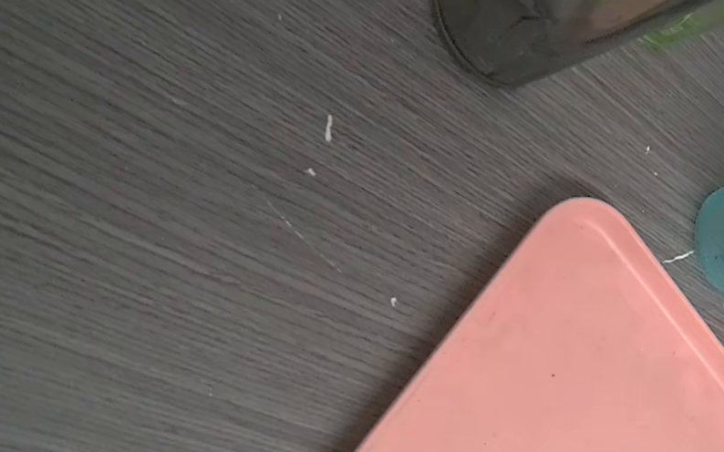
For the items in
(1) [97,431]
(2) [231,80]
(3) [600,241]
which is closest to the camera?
(1) [97,431]

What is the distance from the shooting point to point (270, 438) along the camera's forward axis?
0.783 feet

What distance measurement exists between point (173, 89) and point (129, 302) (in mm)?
70

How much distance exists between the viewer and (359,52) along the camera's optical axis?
26.8cm

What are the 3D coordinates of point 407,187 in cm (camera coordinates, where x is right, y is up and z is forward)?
(2.1, 1.5, 26.5)

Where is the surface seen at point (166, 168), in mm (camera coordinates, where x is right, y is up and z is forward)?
(-61, 16, 244)

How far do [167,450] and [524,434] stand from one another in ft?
0.46

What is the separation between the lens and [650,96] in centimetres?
30.6

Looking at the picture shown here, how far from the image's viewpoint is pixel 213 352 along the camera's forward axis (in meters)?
0.24

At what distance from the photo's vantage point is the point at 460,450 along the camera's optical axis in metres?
0.25

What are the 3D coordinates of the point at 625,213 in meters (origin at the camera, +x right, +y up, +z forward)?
(0.133, 0.008, 0.293)

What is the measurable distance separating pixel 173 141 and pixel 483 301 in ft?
0.41

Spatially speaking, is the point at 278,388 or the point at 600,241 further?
the point at 600,241

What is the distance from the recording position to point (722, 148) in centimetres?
31.5

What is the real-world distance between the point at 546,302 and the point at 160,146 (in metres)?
0.16

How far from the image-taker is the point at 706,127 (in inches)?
12.36

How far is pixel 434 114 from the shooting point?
0.27 metres

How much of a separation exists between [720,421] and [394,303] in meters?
0.20

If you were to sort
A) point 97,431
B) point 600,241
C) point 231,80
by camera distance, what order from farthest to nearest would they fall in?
point 600,241, point 231,80, point 97,431

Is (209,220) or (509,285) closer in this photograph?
(209,220)

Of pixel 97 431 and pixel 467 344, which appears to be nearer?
pixel 97 431

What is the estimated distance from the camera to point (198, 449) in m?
0.23

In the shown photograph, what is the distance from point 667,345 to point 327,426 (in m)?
0.17
